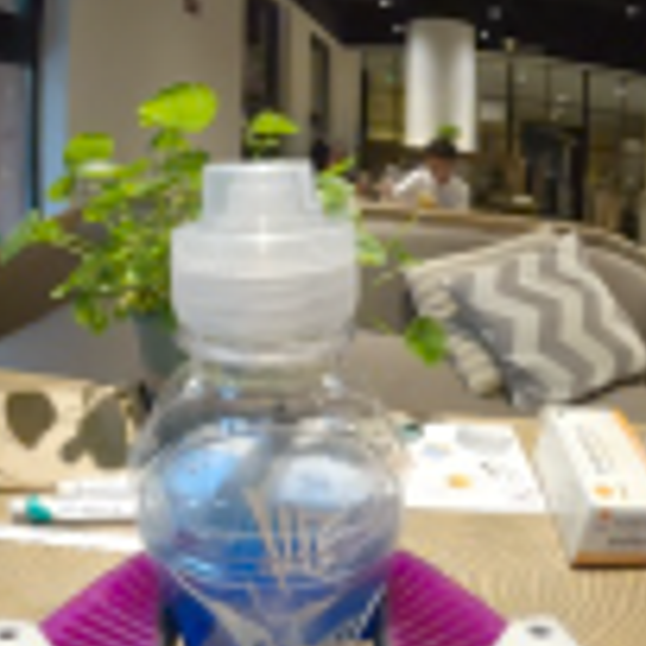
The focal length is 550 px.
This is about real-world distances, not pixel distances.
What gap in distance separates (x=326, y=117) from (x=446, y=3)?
1838mm

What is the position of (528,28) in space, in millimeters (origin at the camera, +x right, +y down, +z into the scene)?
(2254, -3120, 4993)

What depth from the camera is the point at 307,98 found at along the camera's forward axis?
5135 millimetres

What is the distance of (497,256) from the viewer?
4.395 feet

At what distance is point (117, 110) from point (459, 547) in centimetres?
207.6

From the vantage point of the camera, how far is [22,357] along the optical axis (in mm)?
1077

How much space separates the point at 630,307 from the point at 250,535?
1434mm

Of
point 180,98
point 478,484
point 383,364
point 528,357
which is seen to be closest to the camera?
point 180,98

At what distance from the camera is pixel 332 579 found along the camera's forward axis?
3.75 inches

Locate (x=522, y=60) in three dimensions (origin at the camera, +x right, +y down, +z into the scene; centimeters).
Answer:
(229.8, -294.3, 544.2)

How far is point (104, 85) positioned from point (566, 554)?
206.7 centimetres

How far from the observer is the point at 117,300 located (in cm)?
42.1

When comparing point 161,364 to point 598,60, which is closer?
point 161,364

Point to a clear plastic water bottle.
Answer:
(269, 516)

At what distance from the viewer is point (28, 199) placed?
5.486 feet

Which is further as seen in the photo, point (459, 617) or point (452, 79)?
point (452, 79)

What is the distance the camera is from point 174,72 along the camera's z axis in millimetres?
2399

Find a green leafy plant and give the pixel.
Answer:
(142, 224)

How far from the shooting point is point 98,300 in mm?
415
